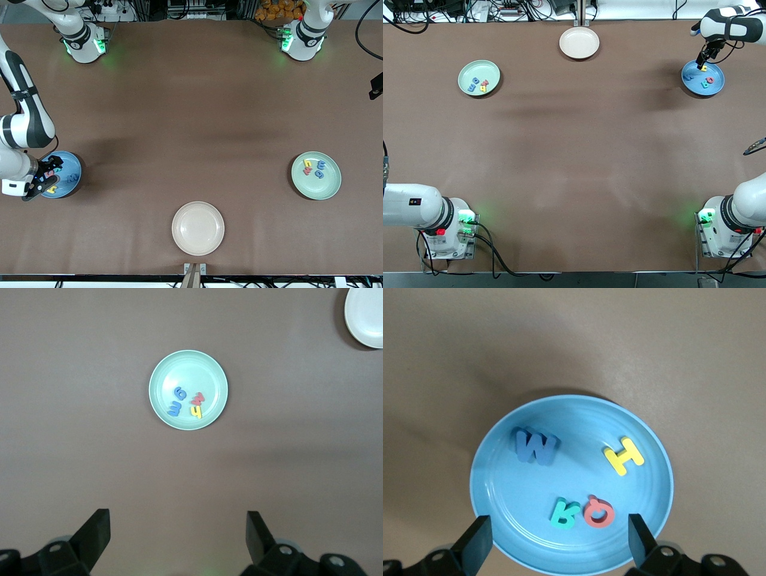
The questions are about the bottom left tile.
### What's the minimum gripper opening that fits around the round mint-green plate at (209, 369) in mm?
~200 millimetres

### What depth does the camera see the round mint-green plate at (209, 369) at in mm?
~587 millimetres

